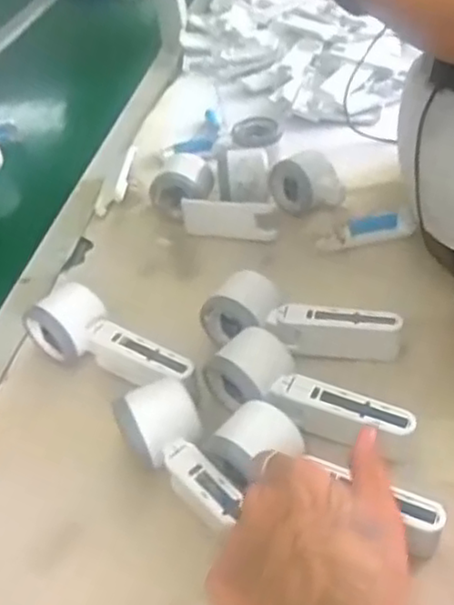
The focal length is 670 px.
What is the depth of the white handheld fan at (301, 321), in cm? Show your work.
Edges: (202, 305), (402, 329)
Real size ≈ 17.2 cm
Size in pixels = √((402 − 202)² + (329 − 305)²) = 201 px
Depth = focal length × real size ÷ size in pixels = 670 × 17.2 ÷ 201 = 57.3 cm
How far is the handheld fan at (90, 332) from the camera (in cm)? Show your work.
Edges: (55, 288), (186, 381)
Real size ≈ 13.4 cm
Size in pixels = √((186 − 55)² + (381 − 288)²) = 161 px
Depth = focal length × real size ÷ size in pixels = 670 × 13.4 ÷ 161 = 55.8 cm
